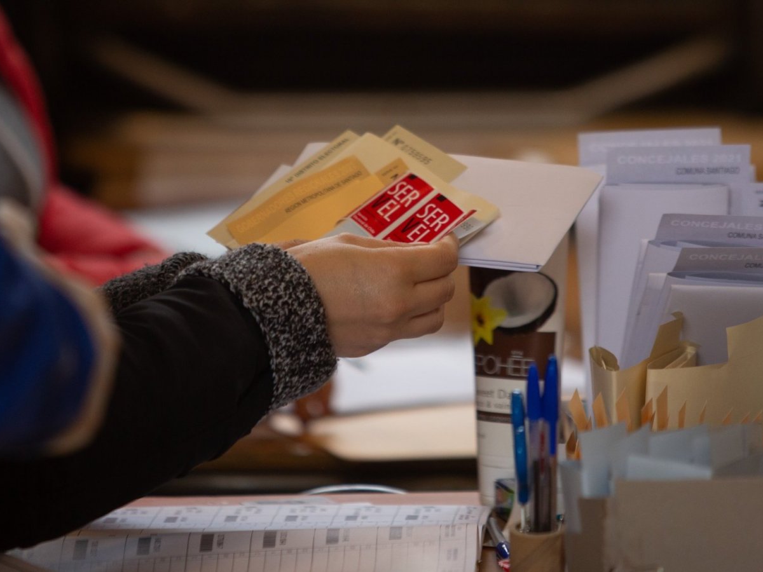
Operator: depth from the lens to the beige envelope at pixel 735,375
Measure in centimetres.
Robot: ~104.4 cm
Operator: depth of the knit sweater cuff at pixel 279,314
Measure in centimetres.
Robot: ~99.9 cm
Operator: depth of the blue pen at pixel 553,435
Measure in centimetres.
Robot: ~96.6 cm
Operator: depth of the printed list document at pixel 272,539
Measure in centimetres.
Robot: ~109.4 cm
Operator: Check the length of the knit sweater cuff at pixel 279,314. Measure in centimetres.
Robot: ~10.6 cm
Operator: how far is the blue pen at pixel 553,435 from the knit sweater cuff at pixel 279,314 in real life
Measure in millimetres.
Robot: ~197 mm
